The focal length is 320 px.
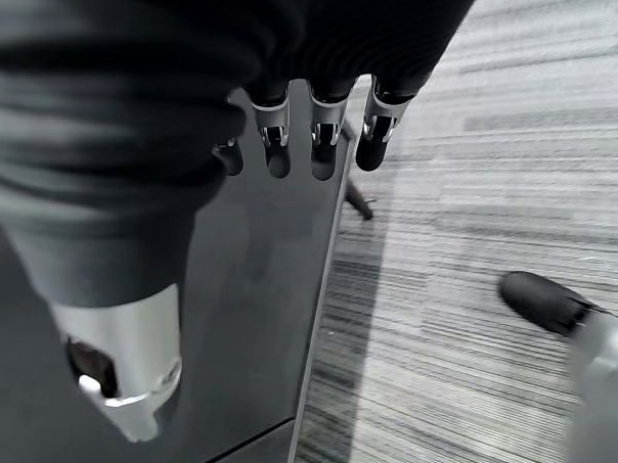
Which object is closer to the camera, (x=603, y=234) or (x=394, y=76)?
(x=394, y=76)

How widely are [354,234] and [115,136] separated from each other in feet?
2.11

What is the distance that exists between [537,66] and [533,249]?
13.58 inches

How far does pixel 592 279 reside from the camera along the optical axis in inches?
19.29

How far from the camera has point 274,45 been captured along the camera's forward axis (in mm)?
67

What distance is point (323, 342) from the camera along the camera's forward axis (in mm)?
637

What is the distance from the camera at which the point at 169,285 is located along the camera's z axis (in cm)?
6.9

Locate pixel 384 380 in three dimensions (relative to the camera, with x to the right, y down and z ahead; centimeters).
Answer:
(13.7, 27.2, 57.1)

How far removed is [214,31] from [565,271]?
24.50 inches

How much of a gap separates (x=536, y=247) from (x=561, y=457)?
31.0cm

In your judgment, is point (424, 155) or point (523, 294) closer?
point (523, 294)

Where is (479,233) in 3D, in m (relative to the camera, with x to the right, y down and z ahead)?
(0.300, 0.005, 0.576)

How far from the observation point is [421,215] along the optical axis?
0.63 meters

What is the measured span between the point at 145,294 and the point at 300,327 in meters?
0.31

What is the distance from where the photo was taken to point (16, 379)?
0.14m

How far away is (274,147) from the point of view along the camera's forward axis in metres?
0.17

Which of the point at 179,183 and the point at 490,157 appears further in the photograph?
the point at 490,157

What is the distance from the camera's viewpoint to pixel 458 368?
0.53 m

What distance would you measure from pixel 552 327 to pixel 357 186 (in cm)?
41.9

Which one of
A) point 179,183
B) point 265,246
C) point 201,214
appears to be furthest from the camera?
point 265,246

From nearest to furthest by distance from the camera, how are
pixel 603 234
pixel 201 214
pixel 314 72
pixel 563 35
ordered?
pixel 314 72 → pixel 201 214 → pixel 603 234 → pixel 563 35

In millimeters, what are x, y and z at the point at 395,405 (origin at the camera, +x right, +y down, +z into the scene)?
(153, 308, 553)

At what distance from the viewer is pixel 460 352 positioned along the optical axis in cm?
53.6
